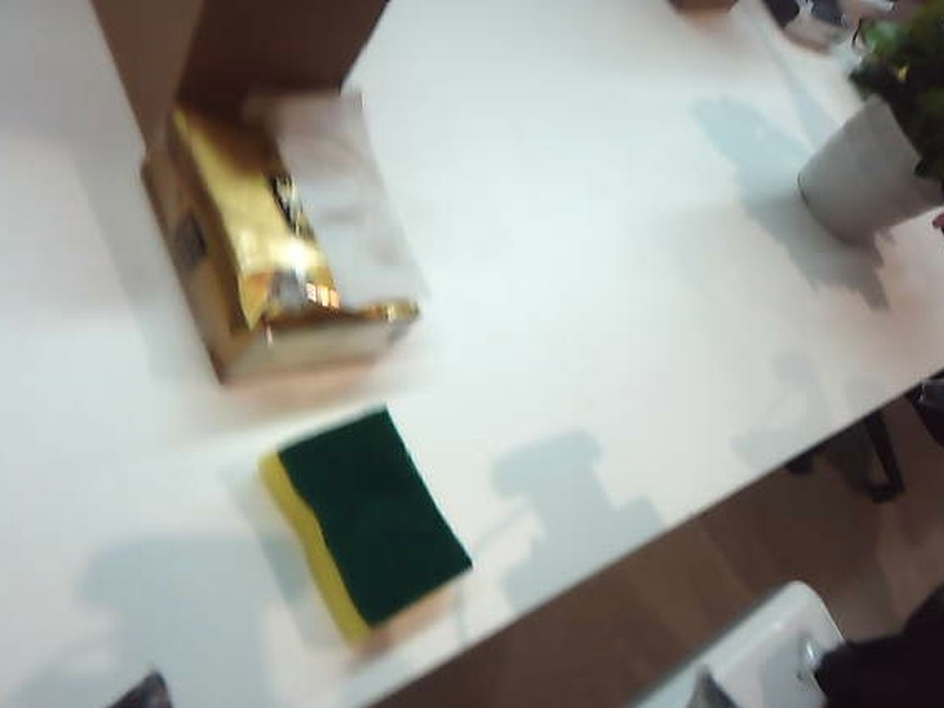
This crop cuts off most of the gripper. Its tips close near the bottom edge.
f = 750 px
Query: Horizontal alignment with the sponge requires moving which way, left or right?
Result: For the sponge, it's left.
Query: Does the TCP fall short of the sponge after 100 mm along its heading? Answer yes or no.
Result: Yes
